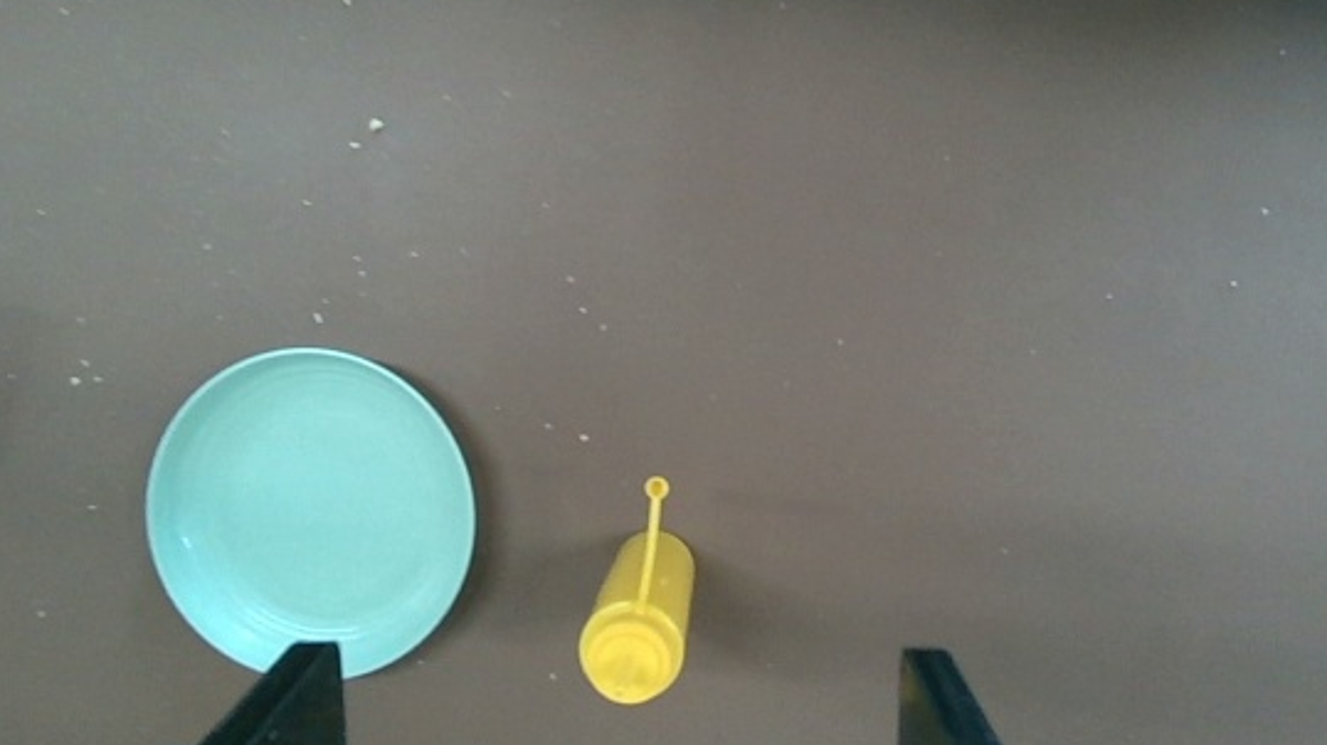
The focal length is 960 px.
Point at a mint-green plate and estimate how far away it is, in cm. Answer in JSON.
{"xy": [307, 497], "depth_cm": 58.0}
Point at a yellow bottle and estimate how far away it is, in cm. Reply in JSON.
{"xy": [635, 632], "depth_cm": 43.0}
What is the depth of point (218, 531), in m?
0.58
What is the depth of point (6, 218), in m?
0.59
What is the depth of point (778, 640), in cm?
57.6
